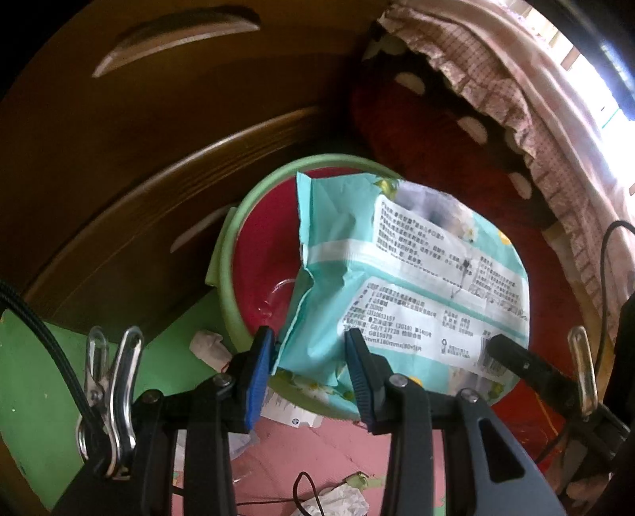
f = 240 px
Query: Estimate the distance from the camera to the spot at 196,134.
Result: 14.1 cm
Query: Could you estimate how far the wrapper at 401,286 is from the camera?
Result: 11.9 cm
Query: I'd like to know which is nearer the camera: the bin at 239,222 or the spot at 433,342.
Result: The spot at 433,342
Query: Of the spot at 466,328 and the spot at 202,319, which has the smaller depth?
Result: The spot at 466,328
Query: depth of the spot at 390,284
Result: 11.7 cm
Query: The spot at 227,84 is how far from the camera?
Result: 12.1 cm
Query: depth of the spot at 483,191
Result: 20.1 cm
